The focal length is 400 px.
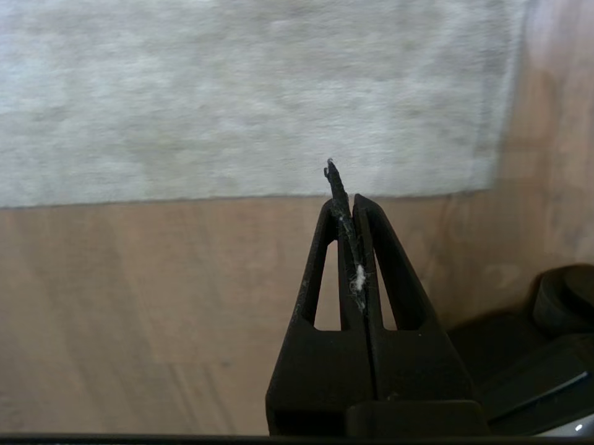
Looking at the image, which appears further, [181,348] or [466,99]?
[181,348]

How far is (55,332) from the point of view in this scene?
24.88 inches

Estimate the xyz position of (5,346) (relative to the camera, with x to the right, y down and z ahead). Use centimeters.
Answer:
(-46.1, 19.7, 65.3)

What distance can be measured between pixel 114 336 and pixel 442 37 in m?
0.604

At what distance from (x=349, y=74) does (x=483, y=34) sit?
0.455 feet

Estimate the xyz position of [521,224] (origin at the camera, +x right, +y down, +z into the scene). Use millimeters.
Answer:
(290, 2, 505)

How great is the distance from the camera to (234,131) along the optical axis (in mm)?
464

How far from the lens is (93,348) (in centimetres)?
64.2

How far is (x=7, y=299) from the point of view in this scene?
2.004 ft

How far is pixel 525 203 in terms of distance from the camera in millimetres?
492

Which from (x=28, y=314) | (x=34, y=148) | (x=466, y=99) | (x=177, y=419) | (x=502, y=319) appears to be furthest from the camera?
(x=177, y=419)

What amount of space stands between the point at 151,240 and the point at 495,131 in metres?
0.448

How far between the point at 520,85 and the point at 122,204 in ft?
1.623

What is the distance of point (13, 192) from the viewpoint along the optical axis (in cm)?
52.1

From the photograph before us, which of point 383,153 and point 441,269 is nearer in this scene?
point 383,153

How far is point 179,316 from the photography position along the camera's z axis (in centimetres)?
60.4

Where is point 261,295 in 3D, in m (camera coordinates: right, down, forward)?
(-0.050, 0.104, 0.577)

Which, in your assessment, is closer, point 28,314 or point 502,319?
point 502,319

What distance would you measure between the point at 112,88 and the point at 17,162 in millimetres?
162

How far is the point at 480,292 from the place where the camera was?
0.555 meters

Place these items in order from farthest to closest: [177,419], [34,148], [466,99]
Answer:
[177,419], [34,148], [466,99]

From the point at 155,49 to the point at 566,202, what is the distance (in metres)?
0.514

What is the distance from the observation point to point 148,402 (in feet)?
2.252
